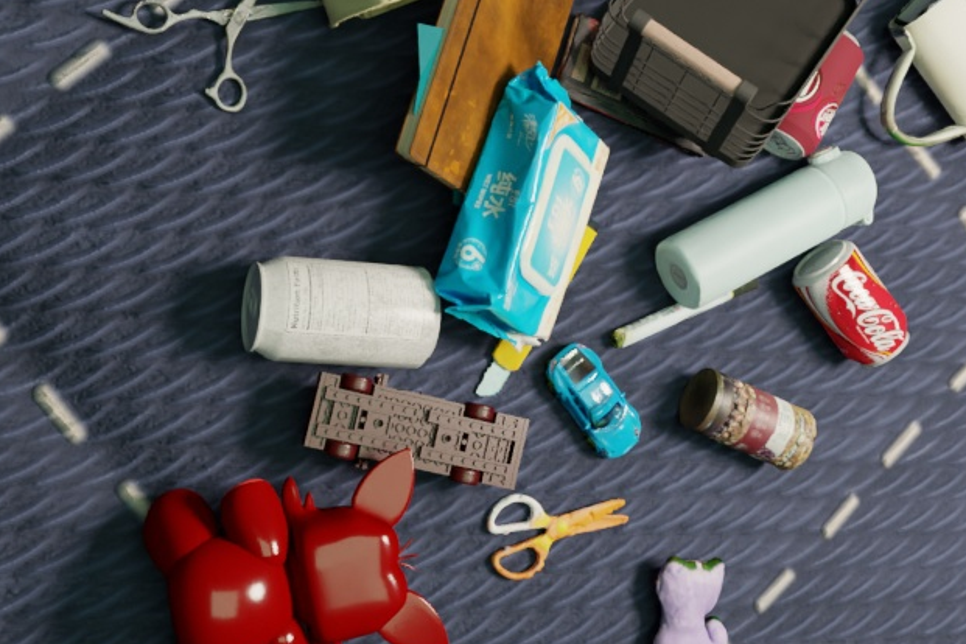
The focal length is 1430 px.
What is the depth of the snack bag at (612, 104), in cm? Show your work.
Edge pixels: (576, 14), (688, 153)
Physical size ≈ 15.2 cm
Size in the image = sqrt((688 - 576)^2 + (153 - 14)^2) = 179 px
Depth = focal length * physical size / size in the image = 1430 * 15.2 / 179 = 121.4 cm
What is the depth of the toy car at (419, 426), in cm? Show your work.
Edge pixels: (311, 407), (522, 448)
Physical size ≈ 16.5 cm
Size in the image = sqrt((522 - 311)^2 + (448 - 407)^2) = 215 px
Depth = focal length * physical size / size in the image = 1430 * 16.5 / 215 = 109.7 cm
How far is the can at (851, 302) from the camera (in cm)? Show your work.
Edge pixels: (812, 249), (891, 359)
Physical size ≈ 12.0 cm
Size in the image = sqrt((891 - 812)^2 + (359 - 249)^2) = 135 px
Depth = focal length * physical size / size in the image = 1430 * 12.0 / 135 = 127.1 cm
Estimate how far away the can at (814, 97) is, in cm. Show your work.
Edge pixels: (858, 42), (779, 158)
Physical size ≈ 12.3 cm
Size in the image = sqrt((858 - 779)^2 + (158 - 42)^2) = 140 px
Depth = focal length * physical size / size in the image = 1430 * 12.3 / 140 = 125.6 cm
